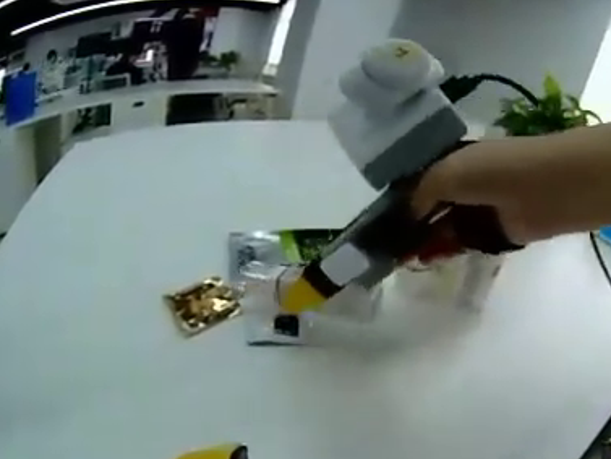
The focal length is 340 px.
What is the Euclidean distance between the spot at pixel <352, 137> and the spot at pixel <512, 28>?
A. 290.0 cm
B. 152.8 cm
A. 290.0 cm
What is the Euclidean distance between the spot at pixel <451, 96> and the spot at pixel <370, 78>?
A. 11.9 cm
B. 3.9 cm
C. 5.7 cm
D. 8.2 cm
C. 5.7 cm
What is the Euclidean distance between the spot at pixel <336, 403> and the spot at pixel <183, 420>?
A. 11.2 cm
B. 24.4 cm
A. 11.2 cm
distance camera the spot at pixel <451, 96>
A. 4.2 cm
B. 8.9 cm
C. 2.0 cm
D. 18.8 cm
D. 18.8 cm
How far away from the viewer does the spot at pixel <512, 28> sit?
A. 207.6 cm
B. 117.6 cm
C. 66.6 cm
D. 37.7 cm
A. 207.6 cm
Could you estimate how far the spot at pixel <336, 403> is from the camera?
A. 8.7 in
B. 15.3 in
A. 8.7 in
